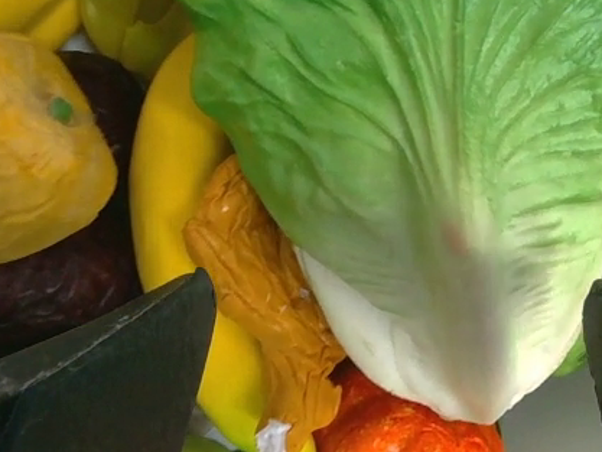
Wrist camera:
(1) Which one is closer to the lens, the point at (420, 119) or the point at (142, 32), in this image?
[A] the point at (142, 32) [B] the point at (420, 119)
Solution: B
(2) Estimate the distance between the camera and the point at (88, 449).
[A] 2.1 centimetres [B] 10.1 centimetres [C] 4.6 centimetres
Solution: B
(3) How far does the camera sit from the point at (280, 208)?
[A] 80.3 centimetres [B] 7.8 centimetres [C] 36.9 centimetres [D] 16.9 centimetres
Solution: D
(4) What's the depth to the point at (6, 224)?
[A] 9.9 centimetres [B] 16.5 centimetres
Solution: B
(5) Work out how far the point at (142, 32) is from the point at (464, 396).
[A] 15.5 centimetres [B] 30.1 centimetres
Solution: A
(6) In this picture, how far from the camera is the point at (493, 208)?
[A] 14.6 centimetres [B] 26.8 centimetres [C] 8.0 centimetres
Solution: A
